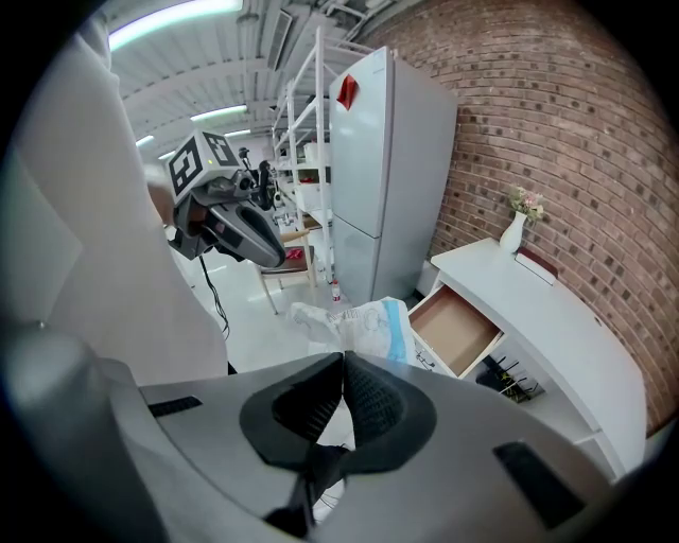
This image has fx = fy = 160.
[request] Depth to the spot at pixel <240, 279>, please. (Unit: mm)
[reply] about 1723 mm
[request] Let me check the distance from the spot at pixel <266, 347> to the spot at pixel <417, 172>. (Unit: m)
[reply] about 1.516 m
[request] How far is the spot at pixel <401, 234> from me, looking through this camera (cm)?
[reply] about 94.1 cm
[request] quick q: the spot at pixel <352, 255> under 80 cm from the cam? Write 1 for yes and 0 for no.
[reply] 0
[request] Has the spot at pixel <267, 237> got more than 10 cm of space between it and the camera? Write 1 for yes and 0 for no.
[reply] 1
